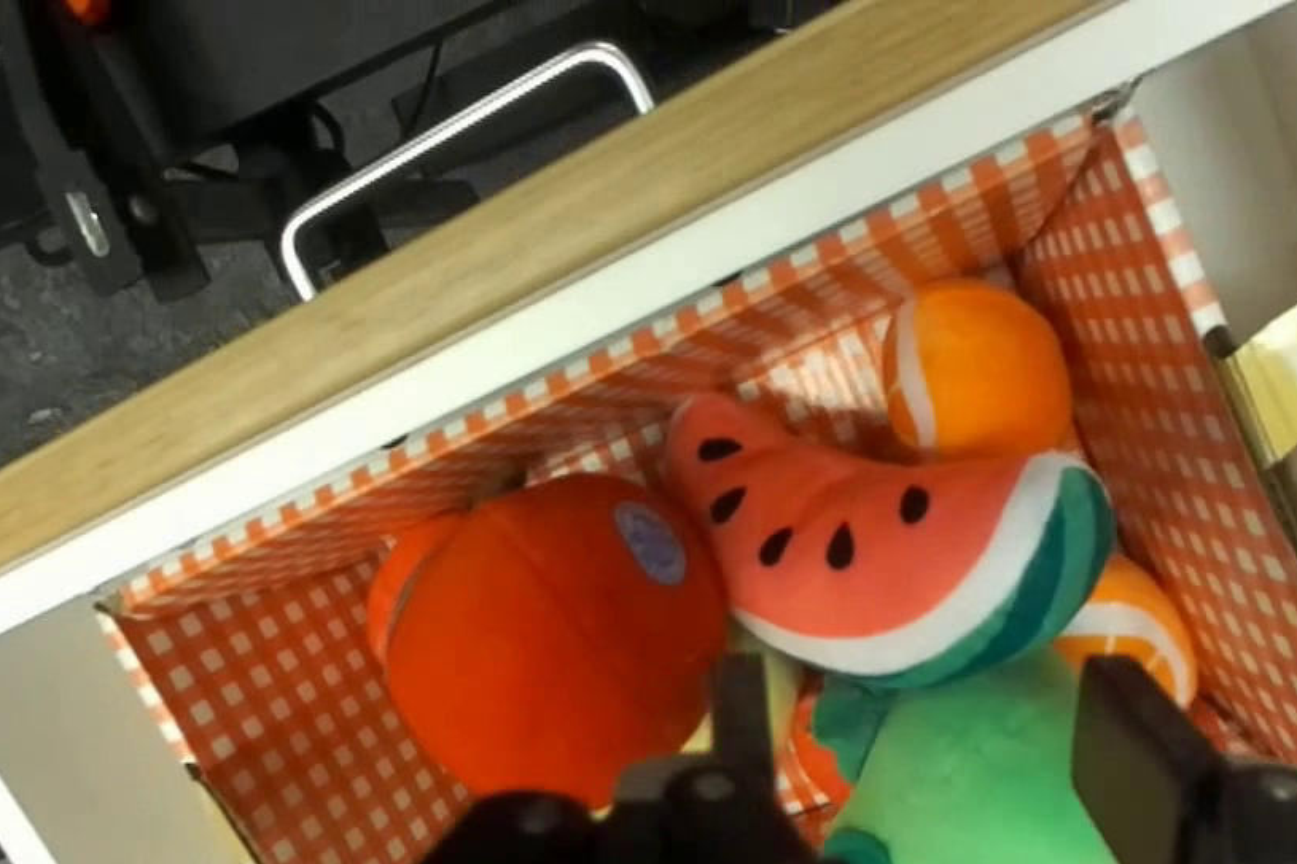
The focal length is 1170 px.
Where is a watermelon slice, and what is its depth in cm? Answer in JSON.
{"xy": [906, 570], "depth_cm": 23.5}
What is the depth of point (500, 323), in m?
0.233
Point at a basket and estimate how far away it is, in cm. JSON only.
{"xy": [233, 626], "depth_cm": 31.5}
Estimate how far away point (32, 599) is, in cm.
29.5
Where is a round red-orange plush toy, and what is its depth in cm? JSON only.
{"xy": [976, 384], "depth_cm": 27.7}
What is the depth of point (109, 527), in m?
0.278
